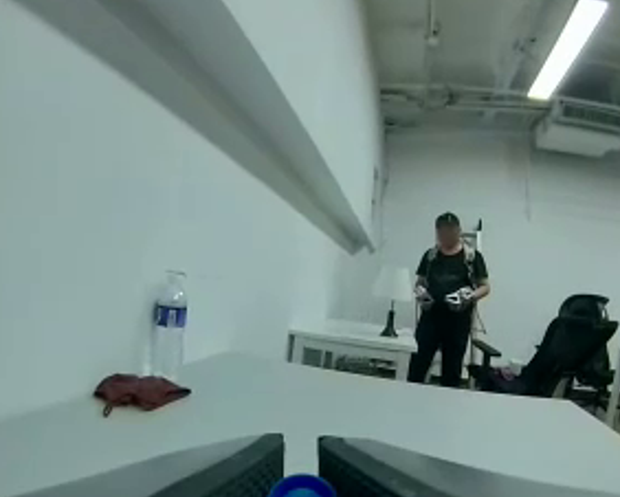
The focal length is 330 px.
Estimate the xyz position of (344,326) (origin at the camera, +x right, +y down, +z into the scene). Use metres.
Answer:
(0.191, 0.430, 1.796)

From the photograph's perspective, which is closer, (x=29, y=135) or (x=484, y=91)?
(x=29, y=135)

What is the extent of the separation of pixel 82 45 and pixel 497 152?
396.6 cm

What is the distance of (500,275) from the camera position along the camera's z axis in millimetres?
3233

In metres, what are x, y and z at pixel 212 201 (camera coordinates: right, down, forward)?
(-0.243, -0.121, 0.807)

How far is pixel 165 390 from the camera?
20.90 inches

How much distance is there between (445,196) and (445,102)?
39.07 inches

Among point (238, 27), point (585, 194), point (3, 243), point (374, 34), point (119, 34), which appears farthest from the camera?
point (585, 194)

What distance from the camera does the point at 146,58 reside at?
536 millimetres

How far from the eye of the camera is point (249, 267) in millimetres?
1039

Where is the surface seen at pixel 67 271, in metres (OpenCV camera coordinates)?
(-0.368, 0.029, 0.431)

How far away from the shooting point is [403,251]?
11.530ft

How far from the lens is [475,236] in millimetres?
3260

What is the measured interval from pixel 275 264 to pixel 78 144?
2.892 feet

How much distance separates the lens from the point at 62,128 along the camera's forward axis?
1.312 ft

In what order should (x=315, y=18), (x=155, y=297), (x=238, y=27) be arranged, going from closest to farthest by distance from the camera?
1. (x=238, y=27)
2. (x=155, y=297)
3. (x=315, y=18)

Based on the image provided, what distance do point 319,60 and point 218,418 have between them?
1115mm

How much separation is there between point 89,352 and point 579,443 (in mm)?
886

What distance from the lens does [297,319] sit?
1.59m

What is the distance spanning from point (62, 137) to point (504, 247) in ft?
12.30

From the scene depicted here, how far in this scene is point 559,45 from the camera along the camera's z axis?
174.7cm

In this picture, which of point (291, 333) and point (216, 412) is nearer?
point (216, 412)

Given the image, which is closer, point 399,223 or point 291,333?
point 291,333
